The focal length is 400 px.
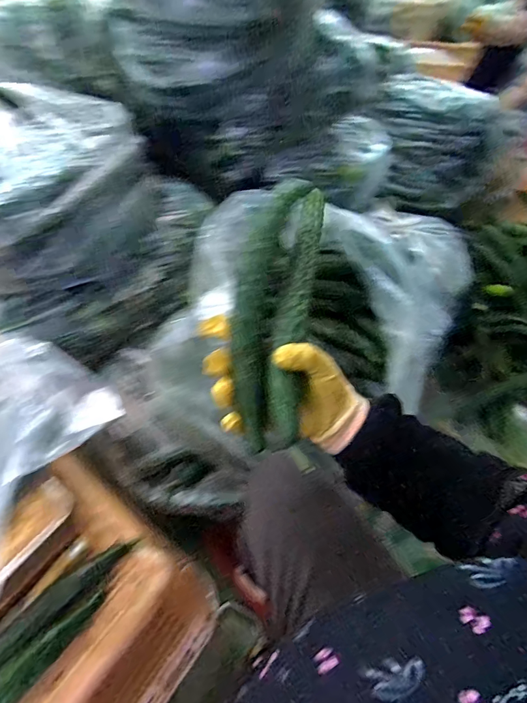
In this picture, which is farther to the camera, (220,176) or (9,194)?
(220,176)

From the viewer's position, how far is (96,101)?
696 mm

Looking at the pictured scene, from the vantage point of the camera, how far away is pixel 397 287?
0.575 metres

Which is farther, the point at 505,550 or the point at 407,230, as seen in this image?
the point at 407,230

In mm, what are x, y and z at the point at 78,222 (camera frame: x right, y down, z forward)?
(-311, -217, 664)

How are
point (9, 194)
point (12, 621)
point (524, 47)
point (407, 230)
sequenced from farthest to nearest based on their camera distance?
point (524, 47), point (407, 230), point (9, 194), point (12, 621)

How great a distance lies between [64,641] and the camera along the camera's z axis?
471mm

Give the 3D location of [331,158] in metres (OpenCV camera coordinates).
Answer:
(0.171, -0.484, 0.991)

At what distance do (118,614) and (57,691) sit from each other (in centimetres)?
9.2

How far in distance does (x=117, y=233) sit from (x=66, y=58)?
0.351 m

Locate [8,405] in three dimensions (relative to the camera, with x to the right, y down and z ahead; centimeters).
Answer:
(-30.9, 6.5, 47.9)

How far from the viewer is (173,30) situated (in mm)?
669

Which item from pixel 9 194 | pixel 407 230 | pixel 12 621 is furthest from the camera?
pixel 407 230

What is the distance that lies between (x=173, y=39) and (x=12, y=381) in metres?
0.622

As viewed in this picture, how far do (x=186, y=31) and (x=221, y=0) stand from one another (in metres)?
0.076

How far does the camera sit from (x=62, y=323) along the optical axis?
696mm

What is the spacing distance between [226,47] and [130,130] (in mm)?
220

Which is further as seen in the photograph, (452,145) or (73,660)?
(452,145)

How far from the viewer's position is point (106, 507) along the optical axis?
578 mm

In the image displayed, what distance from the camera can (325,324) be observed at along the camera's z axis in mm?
713

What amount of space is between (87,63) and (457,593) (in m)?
0.957

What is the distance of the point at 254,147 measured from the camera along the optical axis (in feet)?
2.850

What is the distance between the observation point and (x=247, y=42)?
27.04 inches
